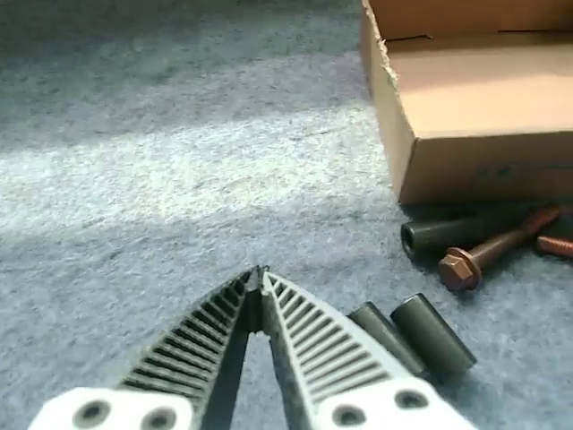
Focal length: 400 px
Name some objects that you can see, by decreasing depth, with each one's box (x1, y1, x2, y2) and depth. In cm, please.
cardboard box: [361, 0, 573, 204], 25.6 cm
copper hex bolt: [536, 236, 573, 259], 19.4 cm
dark metal tube: [400, 216, 517, 260], 19.0 cm
copper hex bolt: [438, 206, 560, 290], 18.1 cm
dark metal tube: [348, 302, 427, 377], 17.1 cm
dark metal tube: [390, 294, 476, 377], 16.1 cm

